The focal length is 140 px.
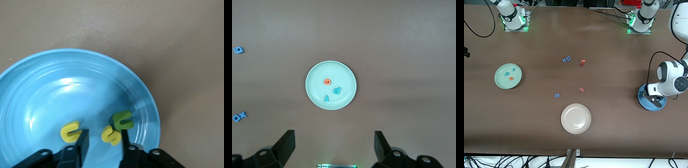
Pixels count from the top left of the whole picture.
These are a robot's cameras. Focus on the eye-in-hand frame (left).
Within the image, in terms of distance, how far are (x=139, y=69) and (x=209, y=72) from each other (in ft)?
0.31

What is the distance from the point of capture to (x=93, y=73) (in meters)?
0.15

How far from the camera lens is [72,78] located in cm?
15.7

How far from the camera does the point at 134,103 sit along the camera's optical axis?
0.544ft

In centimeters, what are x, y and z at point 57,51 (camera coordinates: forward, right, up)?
(13.6, -5.6, 3.4)

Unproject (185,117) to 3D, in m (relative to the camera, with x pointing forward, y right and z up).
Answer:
(0.185, 0.100, -0.044)

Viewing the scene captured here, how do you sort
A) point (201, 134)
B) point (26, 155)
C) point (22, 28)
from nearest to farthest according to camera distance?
point (22, 28), point (26, 155), point (201, 134)

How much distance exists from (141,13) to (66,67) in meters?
0.11

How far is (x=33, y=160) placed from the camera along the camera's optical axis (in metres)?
0.10

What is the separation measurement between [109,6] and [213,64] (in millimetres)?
149

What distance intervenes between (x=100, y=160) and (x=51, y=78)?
0.12 metres

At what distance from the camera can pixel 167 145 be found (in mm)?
192

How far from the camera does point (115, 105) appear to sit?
0.17 m

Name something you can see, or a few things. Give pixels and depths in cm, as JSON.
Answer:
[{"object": "blue plate", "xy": [41, 87], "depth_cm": 15.7}]

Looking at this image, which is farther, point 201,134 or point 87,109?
point 201,134

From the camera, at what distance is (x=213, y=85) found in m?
0.18

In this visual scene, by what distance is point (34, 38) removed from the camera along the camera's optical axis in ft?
0.49

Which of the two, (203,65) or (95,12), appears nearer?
(95,12)
